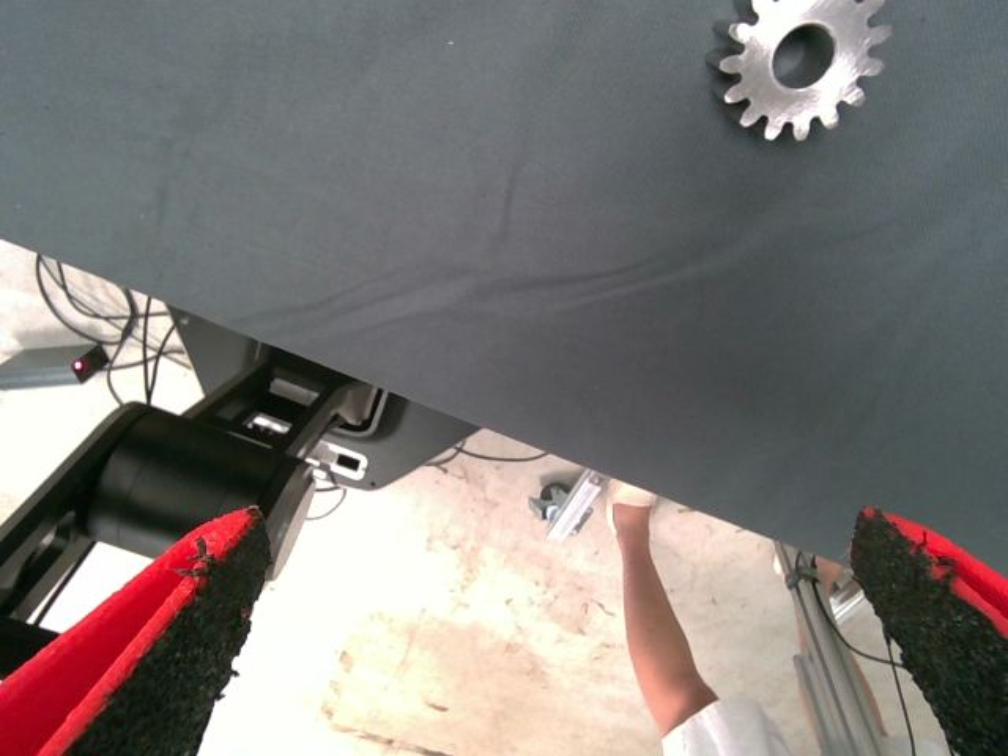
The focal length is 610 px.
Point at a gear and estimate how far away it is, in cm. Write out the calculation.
Position in the image: (778, 103)
Opposite edges: (720, 70), (881, 70)
Span in the image = 881 − 720 = 161 px
Actual span ≈ 4.2 cm
Depth = focal length × actual span / span in the image = 610 × 4.2 / 161 = 15.9 cm
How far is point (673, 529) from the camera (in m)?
1.44
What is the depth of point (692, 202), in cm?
20.1
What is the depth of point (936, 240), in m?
0.20
